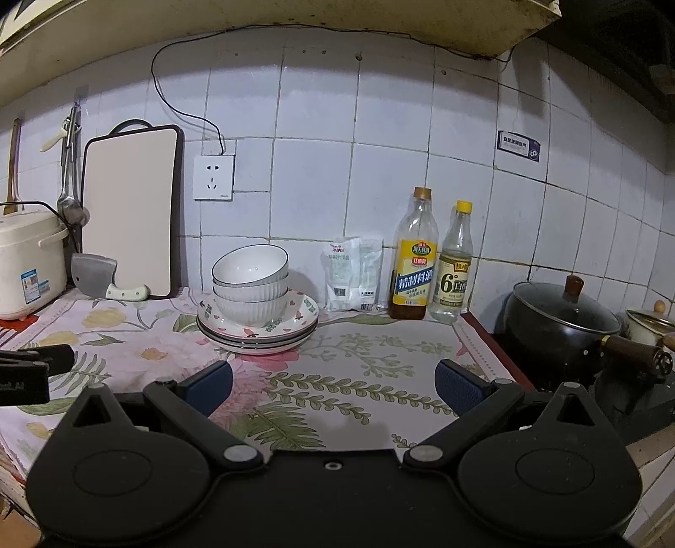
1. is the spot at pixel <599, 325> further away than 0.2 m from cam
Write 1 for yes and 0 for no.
1
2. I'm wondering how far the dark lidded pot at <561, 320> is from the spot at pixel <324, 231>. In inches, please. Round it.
It's about 19 in.
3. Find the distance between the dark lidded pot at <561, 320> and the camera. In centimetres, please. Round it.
It's roughly 42 cm from the lens.
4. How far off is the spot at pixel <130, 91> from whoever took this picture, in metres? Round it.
Roughly 0.49 m from the viewpoint.
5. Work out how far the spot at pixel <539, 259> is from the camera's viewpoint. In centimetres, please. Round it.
Looks like 65 cm.
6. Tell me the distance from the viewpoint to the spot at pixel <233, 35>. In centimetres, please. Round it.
46 cm.
